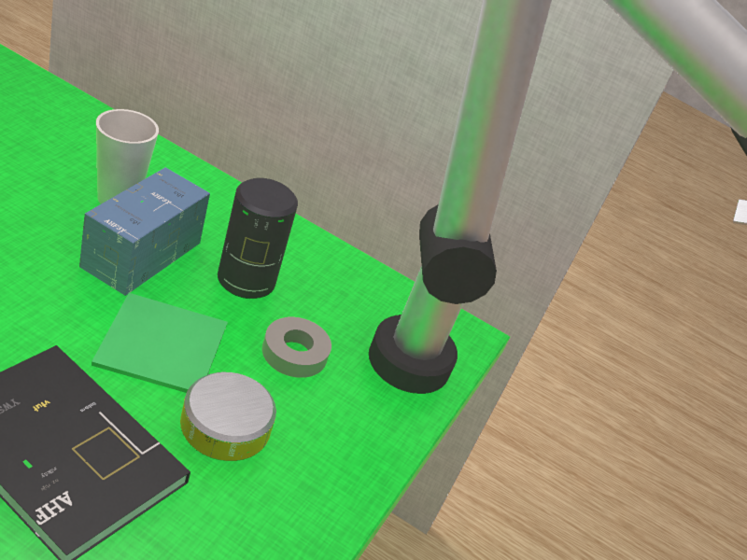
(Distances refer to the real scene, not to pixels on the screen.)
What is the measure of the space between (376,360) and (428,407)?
0.072 metres

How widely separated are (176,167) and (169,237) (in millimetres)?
205

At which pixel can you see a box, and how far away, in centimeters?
(143,230), 93.9 centimeters

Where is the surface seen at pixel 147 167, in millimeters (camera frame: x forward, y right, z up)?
(1046, -257, 128)

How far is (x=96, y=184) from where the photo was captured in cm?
109.4

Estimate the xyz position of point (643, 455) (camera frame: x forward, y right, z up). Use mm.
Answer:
(1940, 568, -368)

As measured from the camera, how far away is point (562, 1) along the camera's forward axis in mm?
1085

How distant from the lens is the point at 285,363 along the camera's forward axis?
0.935 meters

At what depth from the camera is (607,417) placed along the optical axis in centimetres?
199.7

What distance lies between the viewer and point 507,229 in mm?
1263

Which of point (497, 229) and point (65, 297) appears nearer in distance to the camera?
point (65, 297)

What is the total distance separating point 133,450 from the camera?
801mm

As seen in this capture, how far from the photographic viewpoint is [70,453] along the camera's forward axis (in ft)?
2.565

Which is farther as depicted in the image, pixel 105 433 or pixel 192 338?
pixel 192 338

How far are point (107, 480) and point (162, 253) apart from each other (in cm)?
29.3

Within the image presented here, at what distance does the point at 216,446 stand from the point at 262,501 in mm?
64

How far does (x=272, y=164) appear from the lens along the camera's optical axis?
1406 millimetres

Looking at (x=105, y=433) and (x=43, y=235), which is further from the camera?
(x=43, y=235)
